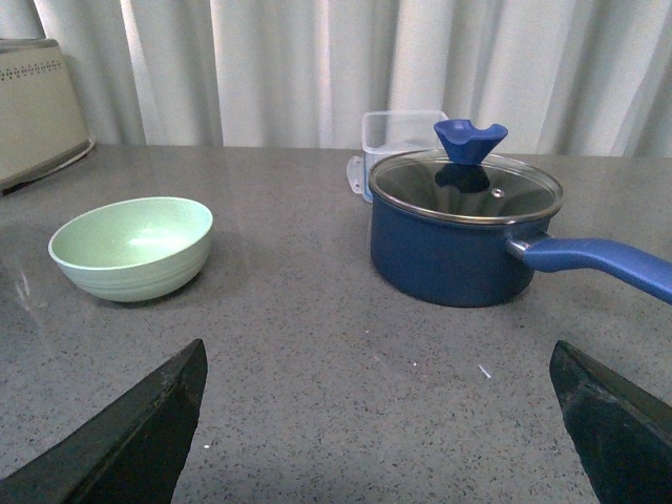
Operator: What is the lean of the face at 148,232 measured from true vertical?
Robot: 27 degrees.
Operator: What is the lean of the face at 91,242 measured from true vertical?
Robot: 19 degrees.
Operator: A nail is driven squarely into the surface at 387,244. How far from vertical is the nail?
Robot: 86 degrees.
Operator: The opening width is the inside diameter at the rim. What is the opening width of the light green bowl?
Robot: 13.1 centimetres.
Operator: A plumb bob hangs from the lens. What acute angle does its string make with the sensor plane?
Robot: 30 degrees.
